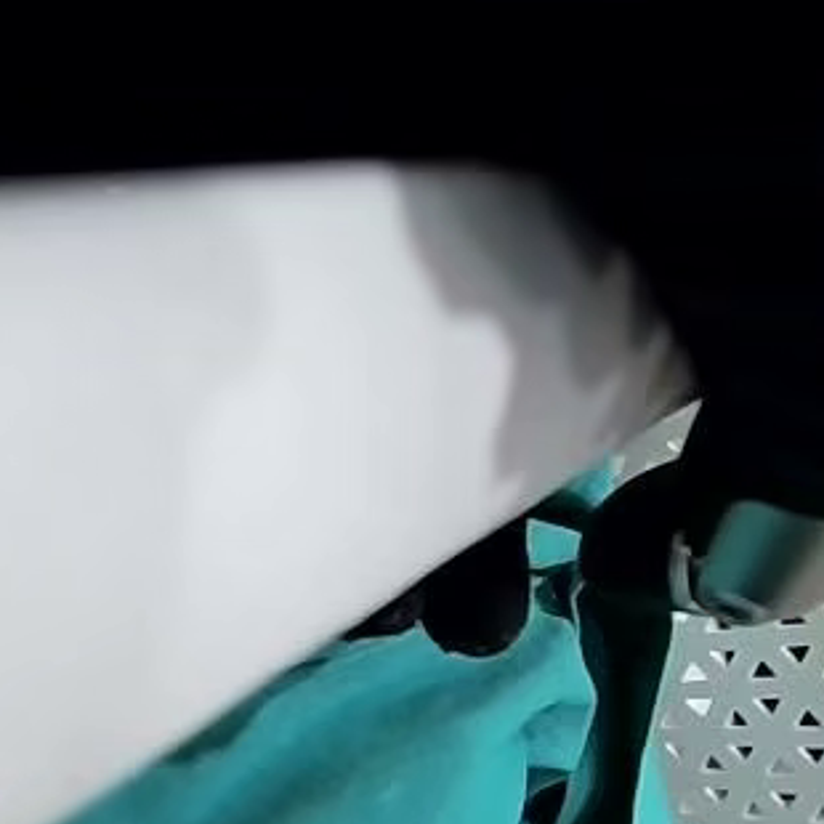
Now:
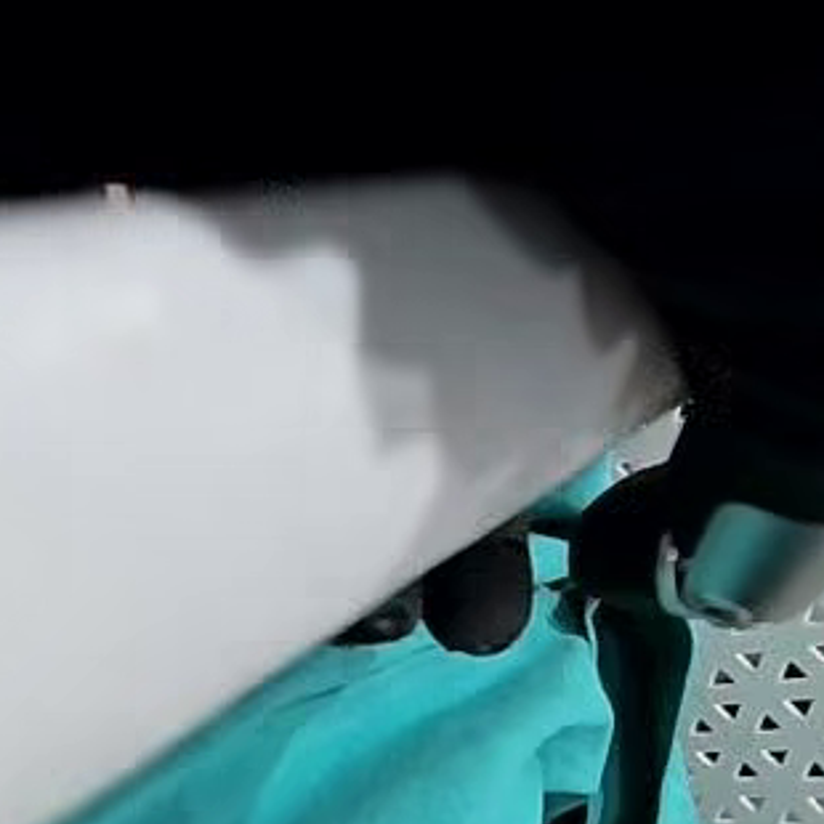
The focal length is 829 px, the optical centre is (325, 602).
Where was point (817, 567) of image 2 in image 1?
on the gripper
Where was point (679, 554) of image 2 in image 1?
on the gripper
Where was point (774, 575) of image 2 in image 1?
on the gripper
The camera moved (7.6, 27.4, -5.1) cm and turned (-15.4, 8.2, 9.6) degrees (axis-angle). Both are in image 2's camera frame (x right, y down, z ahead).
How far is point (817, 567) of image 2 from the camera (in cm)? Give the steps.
In image 1: it moves with the camera, so can't triangulate
Estimated depth: about 8.5 cm
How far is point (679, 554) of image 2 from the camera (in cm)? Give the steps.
In image 1: it moves with the camera, so can't triangulate
Estimated depth: about 9.6 cm
